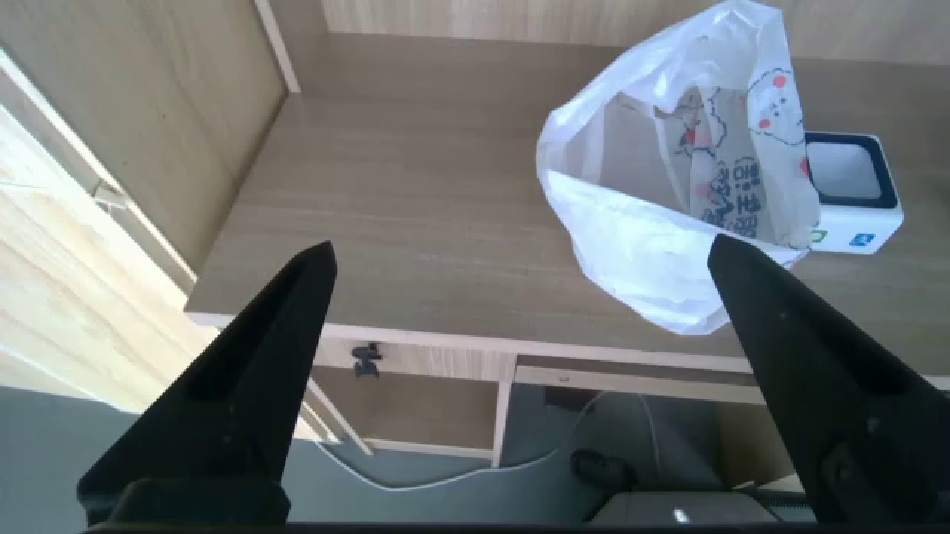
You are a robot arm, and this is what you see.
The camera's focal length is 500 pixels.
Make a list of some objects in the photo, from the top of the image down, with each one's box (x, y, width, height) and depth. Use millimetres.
- white plastic bag: [537, 0, 282, 335], 571 mm
- white box: [806, 132, 98, 122], 467 mm

